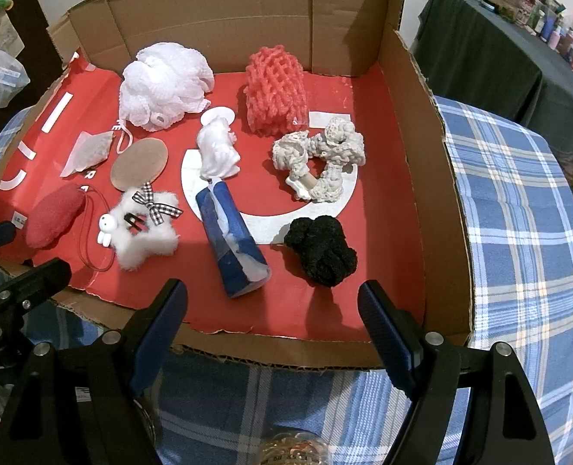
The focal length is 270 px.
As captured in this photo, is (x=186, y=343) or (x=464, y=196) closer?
(x=186, y=343)

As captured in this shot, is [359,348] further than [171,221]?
No

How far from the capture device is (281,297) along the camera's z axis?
0.155 m

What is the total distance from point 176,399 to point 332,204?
0.165 metres

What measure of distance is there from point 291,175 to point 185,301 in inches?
4.09

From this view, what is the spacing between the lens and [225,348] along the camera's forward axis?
0.114 m

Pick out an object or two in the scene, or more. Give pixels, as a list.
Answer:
- tabletop (524, 240)

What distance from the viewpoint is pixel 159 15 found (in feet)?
0.587

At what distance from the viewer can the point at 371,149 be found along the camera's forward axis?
19.6cm

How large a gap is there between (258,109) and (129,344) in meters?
0.171

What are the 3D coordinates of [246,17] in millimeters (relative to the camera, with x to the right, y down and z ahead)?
(-35, -201, 189)

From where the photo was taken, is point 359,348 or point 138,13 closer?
point 359,348

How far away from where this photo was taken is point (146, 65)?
16.5 cm

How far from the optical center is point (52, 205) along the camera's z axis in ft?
0.507

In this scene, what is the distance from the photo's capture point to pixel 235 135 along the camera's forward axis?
0.210m

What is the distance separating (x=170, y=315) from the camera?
0.089m

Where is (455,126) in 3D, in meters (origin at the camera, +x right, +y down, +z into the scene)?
(0.178, -0.105, 0.221)

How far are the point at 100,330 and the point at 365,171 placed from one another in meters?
0.220
